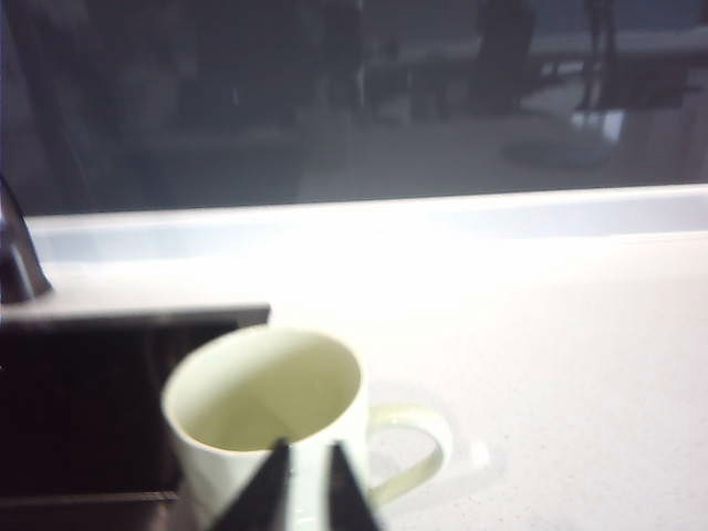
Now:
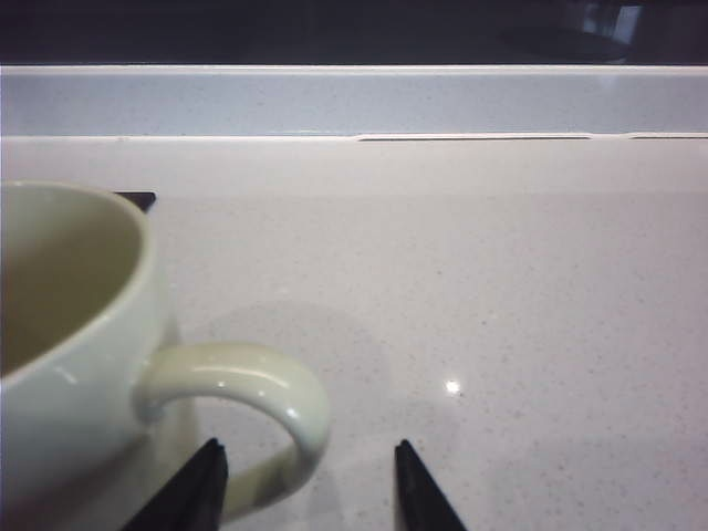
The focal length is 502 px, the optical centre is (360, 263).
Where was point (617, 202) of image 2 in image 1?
[603, 297]
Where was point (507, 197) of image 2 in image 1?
[522, 296]
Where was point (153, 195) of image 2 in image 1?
[269, 306]
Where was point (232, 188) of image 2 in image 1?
[322, 297]
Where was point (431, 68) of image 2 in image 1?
[457, 199]
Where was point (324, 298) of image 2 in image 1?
[406, 376]
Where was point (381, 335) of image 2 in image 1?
[449, 400]
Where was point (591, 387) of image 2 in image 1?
[587, 428]
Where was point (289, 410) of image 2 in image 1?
[439, 430]
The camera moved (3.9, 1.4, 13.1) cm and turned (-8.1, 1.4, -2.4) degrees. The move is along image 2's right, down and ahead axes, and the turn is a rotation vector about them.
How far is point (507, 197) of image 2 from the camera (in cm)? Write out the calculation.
Match in image 1: (522, 296)
Lens distortion: small
With the camera's turn undone = (522, 296) rotated by (8.1, -1.4, 2.4) degrees = (508, 231)
Shift in y = 231 - 197 = 34 px
Pixels from centre = 231 - 263 = -32 px
Depth = (focal length × move down - pixels from centre × move ahead) / shift = (502 × 1.4 - (-32) × 13.1) / 34 = (702.8 - (-419.2)) / 34 = 1122 / 34 = 33.0 cm
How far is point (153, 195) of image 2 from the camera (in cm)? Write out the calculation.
Match in image 1: (269, 306)
Lens distortion: small
With the camera's turn undone = (269, 306) rotated by (8.1, -1.4, 2.4) degrees = (256, 231)
Shift in x = 256 - 153 = 103 px
Pixels from centre = 256 - 360 = -104 px
Depth = (focal length × move right - pixels from centre × move ahead) / shift = (502 × 3.9 - (-104) × 13.1) / 103 = (1957.8 - (-1362.4)) / 103 = 3320.2 / 103 = 32.2 cm
